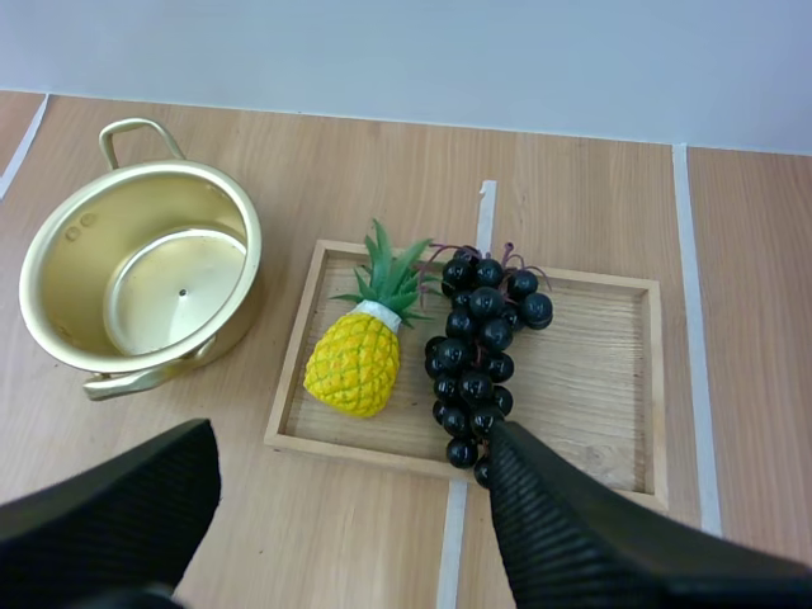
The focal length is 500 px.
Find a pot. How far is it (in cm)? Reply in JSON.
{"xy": [140, 286], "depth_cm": 39.5}
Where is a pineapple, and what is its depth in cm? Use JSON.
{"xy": [353, 364], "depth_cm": 30.2}
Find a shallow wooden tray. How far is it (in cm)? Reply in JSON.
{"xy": [585, 386], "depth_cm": 34.8}
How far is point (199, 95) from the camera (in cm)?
46.9
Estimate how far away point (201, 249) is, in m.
0.405
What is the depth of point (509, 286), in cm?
34.4
